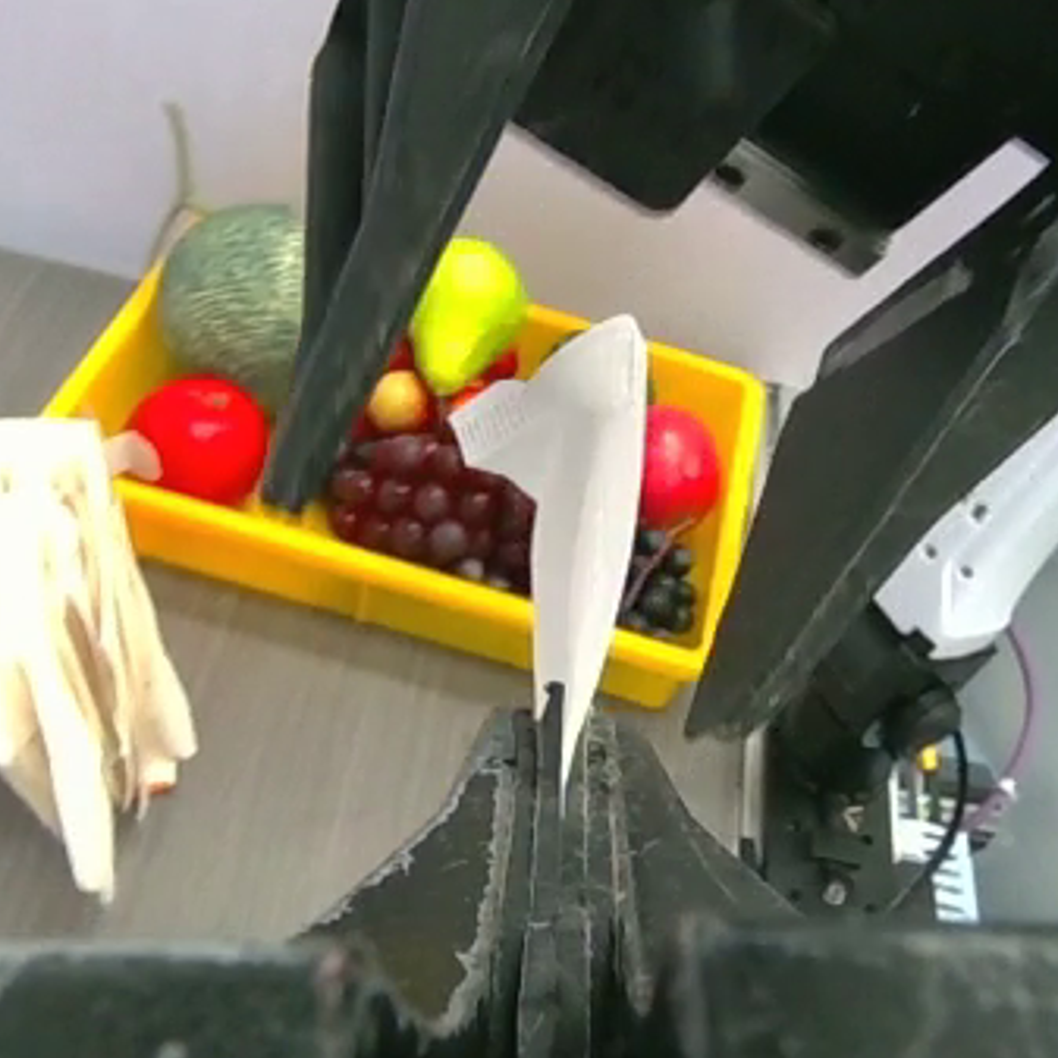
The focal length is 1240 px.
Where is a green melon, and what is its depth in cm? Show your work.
Location: (230, 290)
Edges: (225, 374), (236, 208)
Size in pixels = √((236 − 225)² + (374 − 208)²) = 166 px
Actual size ≈ 9.2 cm
Distance from the camera = focal length × actual size / size in pixels = 1240 × 9.2 / 166 = 68.7 cm
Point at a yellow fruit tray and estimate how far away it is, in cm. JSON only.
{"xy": [252, 547], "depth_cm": 63.3}
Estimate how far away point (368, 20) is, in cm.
17.5
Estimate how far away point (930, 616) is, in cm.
54.1
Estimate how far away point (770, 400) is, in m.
0.875
